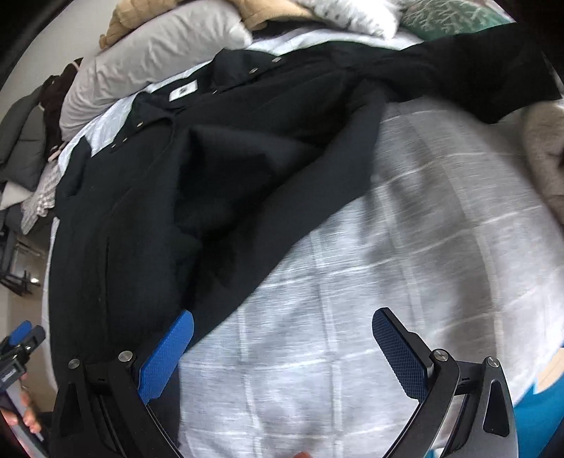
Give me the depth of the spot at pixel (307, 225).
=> 14.9 cm.
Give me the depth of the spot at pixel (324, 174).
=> 14.9 cm.
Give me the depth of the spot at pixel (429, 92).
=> 16.4 cm.
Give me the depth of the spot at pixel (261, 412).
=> 14.7 cm.
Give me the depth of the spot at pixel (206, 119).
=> 25.7 cm.
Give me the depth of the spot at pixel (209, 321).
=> 14.7 cm.
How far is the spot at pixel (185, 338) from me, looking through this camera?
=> 9.7 cm.
